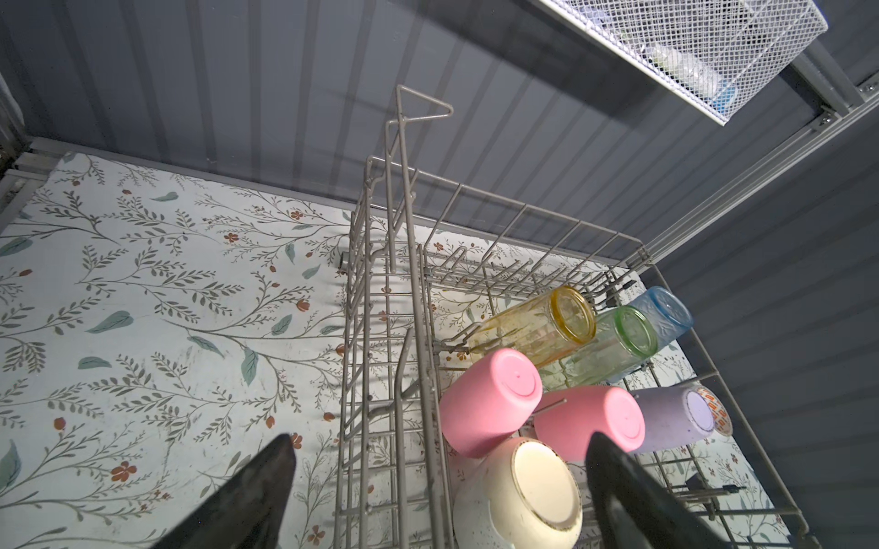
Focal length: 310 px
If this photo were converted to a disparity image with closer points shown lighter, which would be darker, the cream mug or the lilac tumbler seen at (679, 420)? the lilac tumbler
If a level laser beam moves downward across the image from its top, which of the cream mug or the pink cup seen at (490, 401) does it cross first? the pink cup
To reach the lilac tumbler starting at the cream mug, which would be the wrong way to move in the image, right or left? left
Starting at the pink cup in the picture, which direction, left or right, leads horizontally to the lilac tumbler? right
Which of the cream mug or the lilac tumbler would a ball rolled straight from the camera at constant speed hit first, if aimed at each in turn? the cream mug
